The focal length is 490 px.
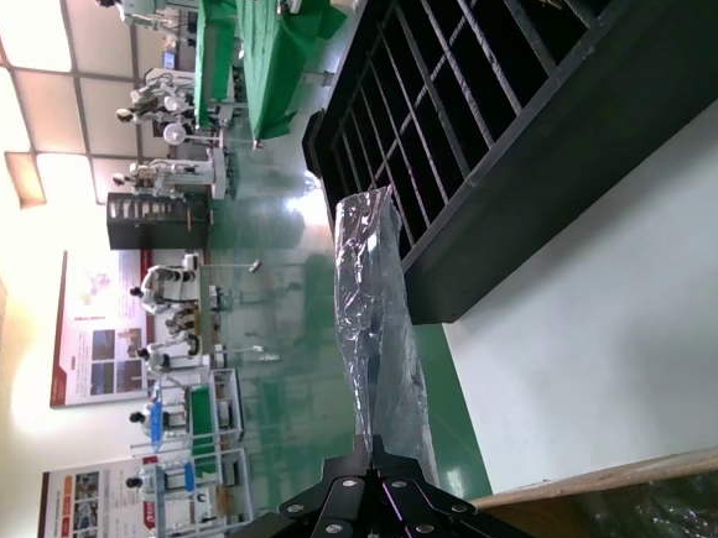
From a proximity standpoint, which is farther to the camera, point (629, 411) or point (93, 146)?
point (93, 146)

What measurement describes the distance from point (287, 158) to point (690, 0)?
4281 millimetres

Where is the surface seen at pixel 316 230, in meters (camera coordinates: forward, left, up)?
(3.784, 0.333, 0.298)

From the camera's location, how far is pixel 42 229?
7.935 meters

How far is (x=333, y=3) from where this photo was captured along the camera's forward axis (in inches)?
68.54

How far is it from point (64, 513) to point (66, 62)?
6.066 m

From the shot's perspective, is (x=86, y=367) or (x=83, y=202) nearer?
(x=86, y=367)

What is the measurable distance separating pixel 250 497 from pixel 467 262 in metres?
6.320

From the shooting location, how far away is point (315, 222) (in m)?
3.806

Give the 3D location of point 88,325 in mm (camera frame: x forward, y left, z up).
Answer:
(7522, 4265, -898)

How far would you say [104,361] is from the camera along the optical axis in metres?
7.379

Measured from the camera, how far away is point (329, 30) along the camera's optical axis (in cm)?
165.4

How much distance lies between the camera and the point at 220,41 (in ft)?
13.954

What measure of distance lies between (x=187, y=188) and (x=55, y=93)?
2158mm

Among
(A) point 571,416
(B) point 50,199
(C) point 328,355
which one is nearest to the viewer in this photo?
(A) point 571,416

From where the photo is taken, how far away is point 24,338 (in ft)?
23.602

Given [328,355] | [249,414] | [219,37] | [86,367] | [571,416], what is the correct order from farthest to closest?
1. [86,367]
2. [249,414]
3. [219,37]
4. [328,355]
5. [571,416]

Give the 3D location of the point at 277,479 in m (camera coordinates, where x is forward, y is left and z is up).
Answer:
(4.884, 0.824, -2.138)

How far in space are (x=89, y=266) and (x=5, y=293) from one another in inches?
48.45

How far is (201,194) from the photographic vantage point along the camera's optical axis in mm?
7549

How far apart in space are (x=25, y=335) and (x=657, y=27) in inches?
345.25

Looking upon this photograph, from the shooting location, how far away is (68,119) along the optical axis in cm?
703.2

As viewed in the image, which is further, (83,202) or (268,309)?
(83,202)
